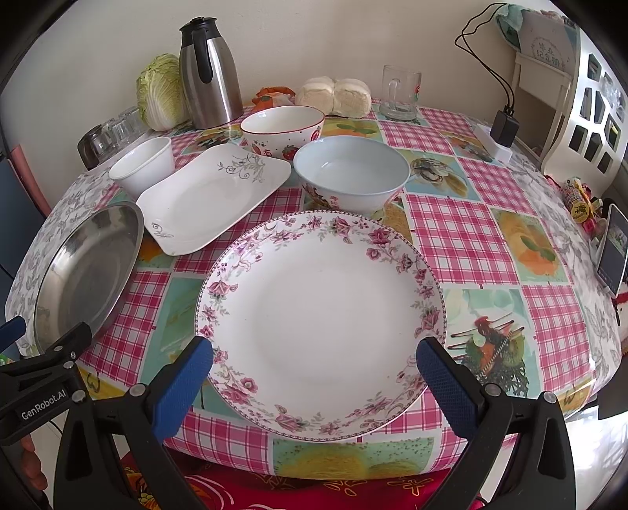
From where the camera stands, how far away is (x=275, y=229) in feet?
0.68

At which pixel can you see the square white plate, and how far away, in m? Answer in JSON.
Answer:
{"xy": [214, 196], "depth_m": 0.272}

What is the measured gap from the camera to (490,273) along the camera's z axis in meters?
0.20

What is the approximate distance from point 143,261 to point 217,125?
37.1 cm

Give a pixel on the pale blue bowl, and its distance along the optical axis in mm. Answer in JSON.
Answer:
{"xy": [351, 171], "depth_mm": 248}

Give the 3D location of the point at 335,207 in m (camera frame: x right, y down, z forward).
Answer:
(0.020, -0.055, 0.207)

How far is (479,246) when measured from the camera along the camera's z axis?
0.22 metres

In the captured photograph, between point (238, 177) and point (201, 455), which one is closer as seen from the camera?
point (201, 455)

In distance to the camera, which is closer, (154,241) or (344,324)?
(344,324)

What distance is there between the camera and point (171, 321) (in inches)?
7.34

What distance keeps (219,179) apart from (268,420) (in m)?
0.29

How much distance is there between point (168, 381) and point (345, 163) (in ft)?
0.86

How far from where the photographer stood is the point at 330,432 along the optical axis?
117 millimetres

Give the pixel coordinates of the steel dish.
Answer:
(88, 267)

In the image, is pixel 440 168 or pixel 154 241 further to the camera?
pixel 440 168

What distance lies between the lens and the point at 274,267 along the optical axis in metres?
0.20

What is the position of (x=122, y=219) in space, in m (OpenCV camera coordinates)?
(-0.260, -0.069, 0.248)

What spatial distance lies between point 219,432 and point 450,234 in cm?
28.3

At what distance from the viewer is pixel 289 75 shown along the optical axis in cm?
48.6

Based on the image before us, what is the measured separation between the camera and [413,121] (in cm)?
40.9

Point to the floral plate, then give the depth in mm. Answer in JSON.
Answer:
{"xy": [320, 300], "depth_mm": 189}
